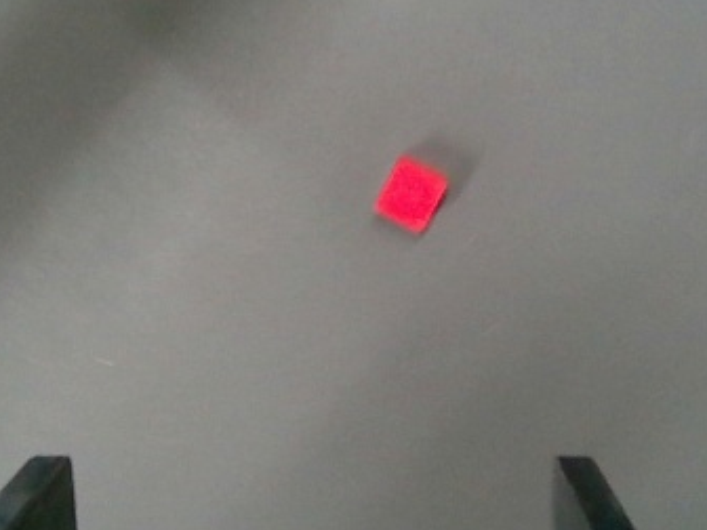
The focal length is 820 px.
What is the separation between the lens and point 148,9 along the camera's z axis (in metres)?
0.56

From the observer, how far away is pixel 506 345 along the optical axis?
23.48 inches

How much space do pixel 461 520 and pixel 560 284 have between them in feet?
0.64

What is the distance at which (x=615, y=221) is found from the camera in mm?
564

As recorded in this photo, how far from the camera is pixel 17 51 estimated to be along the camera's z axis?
56.9 centimetres

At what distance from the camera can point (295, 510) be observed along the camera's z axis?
63.6 cm

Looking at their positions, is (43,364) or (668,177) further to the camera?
(43,364)

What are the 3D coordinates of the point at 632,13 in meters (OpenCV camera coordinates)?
(0.185, -0.167, 0.527)

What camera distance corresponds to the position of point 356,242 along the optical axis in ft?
1.92

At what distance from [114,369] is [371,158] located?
9.90 inches

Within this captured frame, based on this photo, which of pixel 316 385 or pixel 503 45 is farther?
pixel 316 385

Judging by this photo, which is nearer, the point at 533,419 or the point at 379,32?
the point at 379,32

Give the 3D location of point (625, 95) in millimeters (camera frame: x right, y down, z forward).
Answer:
(184, -115, 542)

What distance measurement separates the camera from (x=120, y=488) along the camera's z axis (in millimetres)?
648

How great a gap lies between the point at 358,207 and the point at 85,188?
0.20 meters

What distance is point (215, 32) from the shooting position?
0.56 m

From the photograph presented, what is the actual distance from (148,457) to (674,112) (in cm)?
46.0

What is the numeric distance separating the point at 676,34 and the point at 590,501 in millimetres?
472

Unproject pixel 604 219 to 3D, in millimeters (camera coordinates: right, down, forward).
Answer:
(175, -32, 565)

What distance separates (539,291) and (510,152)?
102mm

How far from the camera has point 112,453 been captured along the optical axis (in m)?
0.64
